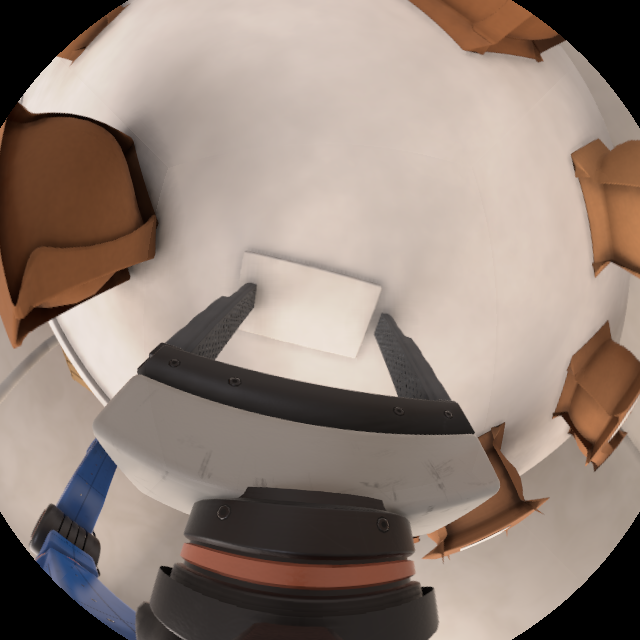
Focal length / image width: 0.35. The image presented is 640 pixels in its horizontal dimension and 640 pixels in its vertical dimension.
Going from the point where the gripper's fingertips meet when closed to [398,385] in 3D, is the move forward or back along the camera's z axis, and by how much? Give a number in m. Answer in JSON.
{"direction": "back", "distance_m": 0.069}

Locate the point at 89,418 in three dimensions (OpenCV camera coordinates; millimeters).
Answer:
(-1870, 799, 997)

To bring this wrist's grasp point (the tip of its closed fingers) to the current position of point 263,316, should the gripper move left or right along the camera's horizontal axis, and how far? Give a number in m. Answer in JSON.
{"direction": "left", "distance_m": 0.052}

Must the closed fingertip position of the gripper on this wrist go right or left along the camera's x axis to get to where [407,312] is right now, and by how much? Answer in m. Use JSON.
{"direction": "right", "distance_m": 0.088}

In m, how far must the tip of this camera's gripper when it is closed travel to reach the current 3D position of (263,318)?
0.053

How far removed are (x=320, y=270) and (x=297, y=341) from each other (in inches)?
2.92

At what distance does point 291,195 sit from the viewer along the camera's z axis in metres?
0.171

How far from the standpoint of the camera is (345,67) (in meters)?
0.112

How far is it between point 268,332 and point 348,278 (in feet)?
0.307

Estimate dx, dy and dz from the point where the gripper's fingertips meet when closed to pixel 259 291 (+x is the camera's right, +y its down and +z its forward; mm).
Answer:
(-54, -17, -6)

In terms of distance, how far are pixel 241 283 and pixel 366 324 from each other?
4.89 inches

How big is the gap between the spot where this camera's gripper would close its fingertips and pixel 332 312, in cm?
1.4

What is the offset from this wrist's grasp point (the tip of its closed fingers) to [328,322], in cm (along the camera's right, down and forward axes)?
(1.0, 1.2, 0.4)

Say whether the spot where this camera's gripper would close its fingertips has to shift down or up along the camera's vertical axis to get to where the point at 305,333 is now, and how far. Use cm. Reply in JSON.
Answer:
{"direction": "down", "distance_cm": 2.3}

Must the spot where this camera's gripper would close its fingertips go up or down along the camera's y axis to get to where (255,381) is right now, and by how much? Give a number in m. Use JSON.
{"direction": "down", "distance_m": 0.030}

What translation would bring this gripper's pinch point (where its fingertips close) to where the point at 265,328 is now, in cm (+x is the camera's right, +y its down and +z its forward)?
(-5.1, 1.8, 0.9)

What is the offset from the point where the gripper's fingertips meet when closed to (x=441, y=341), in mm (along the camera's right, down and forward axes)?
(136, 33, 14)

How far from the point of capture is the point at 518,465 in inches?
15.25

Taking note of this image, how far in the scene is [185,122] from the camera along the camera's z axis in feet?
0.441

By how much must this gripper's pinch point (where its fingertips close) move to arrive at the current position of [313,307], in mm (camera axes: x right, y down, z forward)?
(-4, -2, -2)
